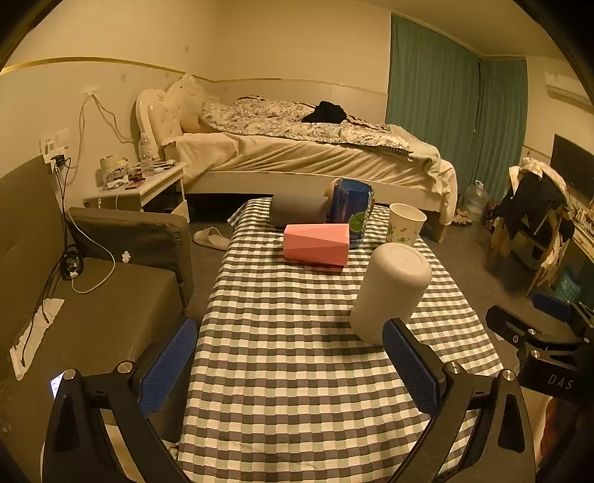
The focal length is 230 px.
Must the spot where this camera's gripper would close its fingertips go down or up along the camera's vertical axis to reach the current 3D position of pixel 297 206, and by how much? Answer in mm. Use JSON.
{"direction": "up", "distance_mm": 120}

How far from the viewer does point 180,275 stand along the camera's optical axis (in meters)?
0.67

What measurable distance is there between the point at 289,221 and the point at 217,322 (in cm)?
22.4

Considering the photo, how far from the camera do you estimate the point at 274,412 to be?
17.0 centimetres

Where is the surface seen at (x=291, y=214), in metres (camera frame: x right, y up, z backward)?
(0.005, 0.070, -0.399)

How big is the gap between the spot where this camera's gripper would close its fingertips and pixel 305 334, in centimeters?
13.2

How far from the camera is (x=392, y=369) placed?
0.685 feet

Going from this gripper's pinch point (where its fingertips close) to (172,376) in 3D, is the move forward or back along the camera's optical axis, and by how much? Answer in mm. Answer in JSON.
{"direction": "back", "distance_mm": 54}

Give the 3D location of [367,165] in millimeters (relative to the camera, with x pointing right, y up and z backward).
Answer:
(464, 523, -1212)

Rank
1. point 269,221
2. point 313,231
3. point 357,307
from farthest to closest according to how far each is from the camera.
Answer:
point 269,221, point 313,231, point 357,307

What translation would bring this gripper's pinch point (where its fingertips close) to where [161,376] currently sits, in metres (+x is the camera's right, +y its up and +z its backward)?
(-0.049, -0.012, 0.062)

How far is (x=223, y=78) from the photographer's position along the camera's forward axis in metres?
2.02

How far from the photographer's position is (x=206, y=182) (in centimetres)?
125.2

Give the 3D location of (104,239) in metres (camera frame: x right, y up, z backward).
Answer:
(-0.645, 0.051, -0.606)

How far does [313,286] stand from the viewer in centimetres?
31.4

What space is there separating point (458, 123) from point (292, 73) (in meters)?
2.37

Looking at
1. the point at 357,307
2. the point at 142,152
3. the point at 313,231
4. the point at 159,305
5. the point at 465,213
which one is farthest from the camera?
the point at 465,213

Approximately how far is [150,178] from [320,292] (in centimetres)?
95.2

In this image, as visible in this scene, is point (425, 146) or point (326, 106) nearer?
point (425, 146)

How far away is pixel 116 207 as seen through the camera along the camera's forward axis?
740 millimetres

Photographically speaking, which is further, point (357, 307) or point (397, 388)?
point (357, 307)

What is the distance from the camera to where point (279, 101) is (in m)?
1.64

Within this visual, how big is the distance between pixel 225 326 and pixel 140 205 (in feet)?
2.64

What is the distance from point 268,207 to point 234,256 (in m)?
0.19

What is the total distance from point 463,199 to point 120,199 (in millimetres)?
3200

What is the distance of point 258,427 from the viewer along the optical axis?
15.6 centimetres

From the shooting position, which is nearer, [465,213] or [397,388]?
[397,388]
